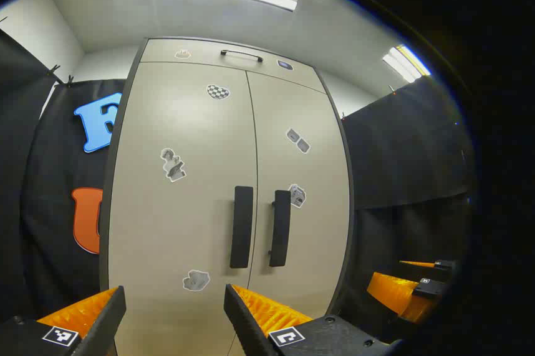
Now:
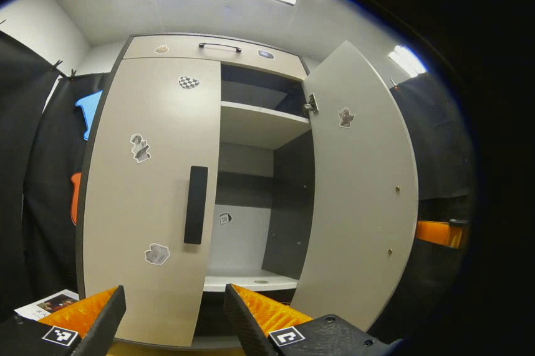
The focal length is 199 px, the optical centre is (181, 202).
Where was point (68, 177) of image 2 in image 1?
[68, 193]
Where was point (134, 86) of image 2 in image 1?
[158, 93]
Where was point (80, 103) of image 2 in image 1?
[79, 112]
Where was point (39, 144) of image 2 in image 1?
[36, 156]
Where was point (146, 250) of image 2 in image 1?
[185, 277]
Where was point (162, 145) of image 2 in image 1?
[197, 162]
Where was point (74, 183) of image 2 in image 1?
[76, 199]
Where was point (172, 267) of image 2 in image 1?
[213, 294]
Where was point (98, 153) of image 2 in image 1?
[121, 169]
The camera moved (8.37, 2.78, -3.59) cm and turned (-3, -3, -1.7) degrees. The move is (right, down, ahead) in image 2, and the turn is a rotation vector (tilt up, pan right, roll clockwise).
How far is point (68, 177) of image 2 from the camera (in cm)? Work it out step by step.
Match in image 1: (68, 193)
Lens distortion: too large to triangulate
Depth by eye ≈ 79.0 cm
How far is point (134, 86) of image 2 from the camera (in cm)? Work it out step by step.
Match in image 1: (158, 93)
Lens distortion: too large to triangulate
Depth by eye ≈ 36.2 cm
